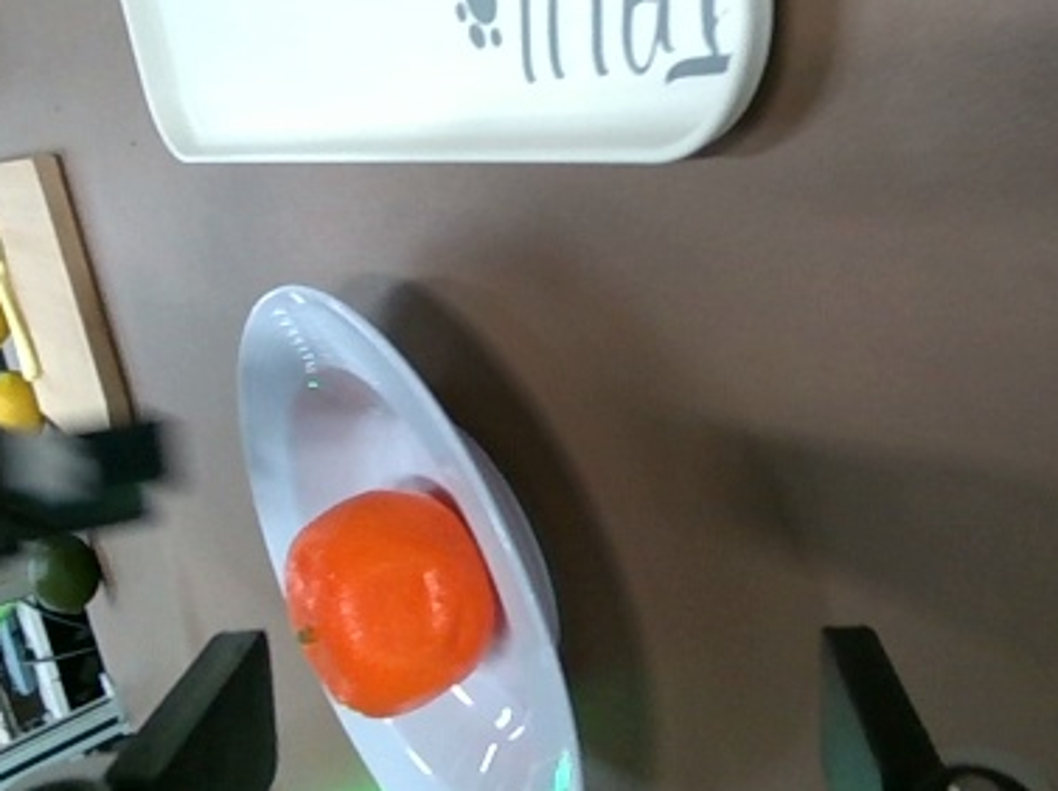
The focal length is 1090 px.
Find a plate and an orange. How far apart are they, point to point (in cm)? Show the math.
Plate: at (346, 399), depth ≈ 39.0 cm
Orange: at (388, 598), depth ≈ 34.0 cm
Difference in the image plane ≈ 6.2 cm
Depth difference = 39.0 - 34.0 = 5.0 cm
Distance = √(difference in the image plane² + depth difference²) = √(6.2² + 5.0²) = 8.0 cm
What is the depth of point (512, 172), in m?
0.30
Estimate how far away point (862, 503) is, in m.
0.23
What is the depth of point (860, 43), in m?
0.20
